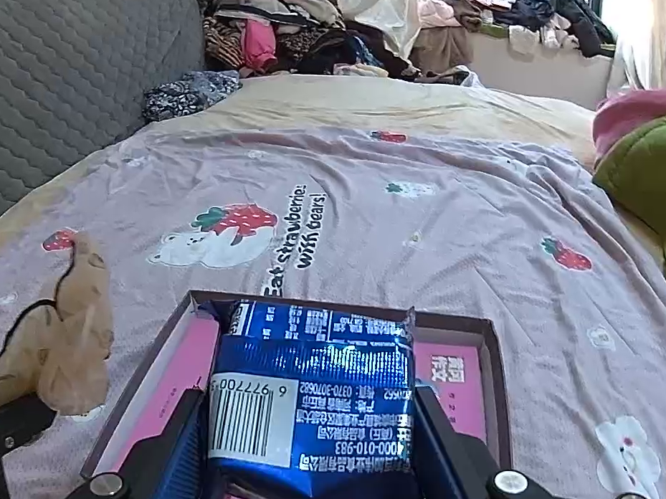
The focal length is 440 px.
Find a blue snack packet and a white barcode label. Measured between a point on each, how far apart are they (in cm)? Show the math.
Blue snack packet: pixel (312, 392), depth ≈ 10.2 cm
White barcode label: pixel (251, 409), depth ≈ 9.9 cm
Difference across the image ≈ 1.5 cm
Depth difference = 10.2 − 9.9 = 0.3 cm
Distance = √(difference across the image² + depth difference²) = √(1.5² + 0.3²) = 1.5 cm
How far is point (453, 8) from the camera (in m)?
2.126
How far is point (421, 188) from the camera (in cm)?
65.3
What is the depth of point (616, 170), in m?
0.590
